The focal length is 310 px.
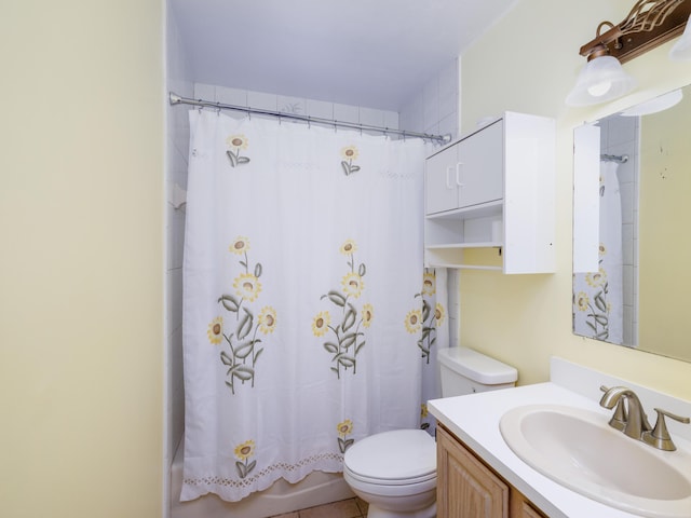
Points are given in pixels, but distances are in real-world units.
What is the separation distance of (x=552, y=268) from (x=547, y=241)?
11cm

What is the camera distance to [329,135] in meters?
1.62

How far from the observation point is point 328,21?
1499 millimetres

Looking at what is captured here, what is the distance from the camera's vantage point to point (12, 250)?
0.46m

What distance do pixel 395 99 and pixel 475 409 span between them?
211 cm

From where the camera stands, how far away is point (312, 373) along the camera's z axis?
1598 millimetres

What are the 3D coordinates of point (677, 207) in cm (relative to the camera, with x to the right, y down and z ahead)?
(95, -15, 87)

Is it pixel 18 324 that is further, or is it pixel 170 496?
pixel 170 496

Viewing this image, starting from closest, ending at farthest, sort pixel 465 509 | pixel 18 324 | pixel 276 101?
1. pixel 18 324
2. pixel 465 509
3. pixel 276 101

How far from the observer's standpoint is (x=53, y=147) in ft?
1.80

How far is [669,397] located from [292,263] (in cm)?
142

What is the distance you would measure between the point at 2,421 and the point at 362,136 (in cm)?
164

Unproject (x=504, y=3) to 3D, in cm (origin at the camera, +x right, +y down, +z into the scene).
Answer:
(73, -118, 141)

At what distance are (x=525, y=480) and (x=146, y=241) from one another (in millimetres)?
1312

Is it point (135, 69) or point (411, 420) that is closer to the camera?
point (135, 69)

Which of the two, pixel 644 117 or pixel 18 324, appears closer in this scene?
pixel 18 324

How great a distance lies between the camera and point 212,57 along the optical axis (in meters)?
1.79

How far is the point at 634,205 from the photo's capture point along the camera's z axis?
0.98m

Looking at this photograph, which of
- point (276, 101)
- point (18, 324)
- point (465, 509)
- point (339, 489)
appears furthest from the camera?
point (276, 101)

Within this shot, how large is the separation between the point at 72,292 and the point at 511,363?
5.29 feet

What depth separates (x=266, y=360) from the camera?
152cm

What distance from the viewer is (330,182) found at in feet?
5.32

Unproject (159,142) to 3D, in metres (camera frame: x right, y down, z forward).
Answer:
(-0.77, -0.48, 1.26)
